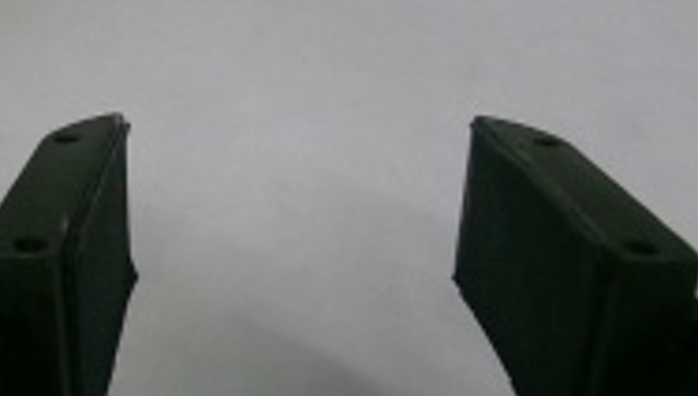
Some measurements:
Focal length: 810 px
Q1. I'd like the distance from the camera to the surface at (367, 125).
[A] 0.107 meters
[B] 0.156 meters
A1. B

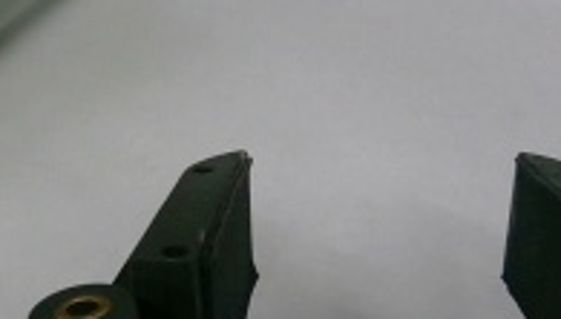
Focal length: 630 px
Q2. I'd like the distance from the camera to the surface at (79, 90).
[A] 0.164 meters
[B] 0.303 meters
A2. A

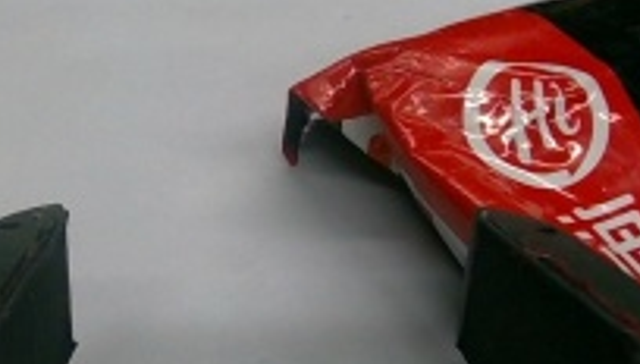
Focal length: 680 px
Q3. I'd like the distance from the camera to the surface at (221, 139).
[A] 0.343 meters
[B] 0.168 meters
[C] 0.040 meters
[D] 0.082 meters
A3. B

